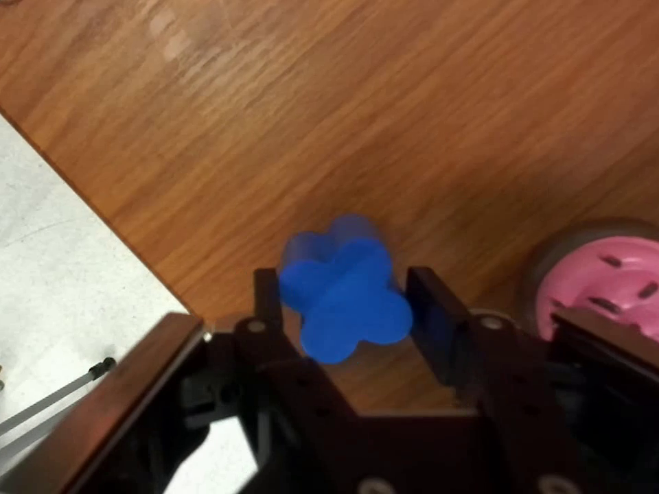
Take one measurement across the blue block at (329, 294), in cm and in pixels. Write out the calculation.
True size ≈ 3.2 cm
Endpoints: (293, 309), (391, 270)
Apparent size = √((391 − 293)² + (309 − 270)²) = 105 px
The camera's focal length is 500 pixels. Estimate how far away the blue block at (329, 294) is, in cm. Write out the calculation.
Distance from the camera = focal length × true size / apparent size = 500 × 3.2 / 105 = 15.2 cm
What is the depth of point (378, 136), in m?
0.178
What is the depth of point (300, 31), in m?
0.173
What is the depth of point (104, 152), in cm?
19.2
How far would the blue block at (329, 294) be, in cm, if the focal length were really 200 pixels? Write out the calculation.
Distance from the camera = focal length × true size / apparent size = 200 × 3.2 / 105 = 6.1 cm
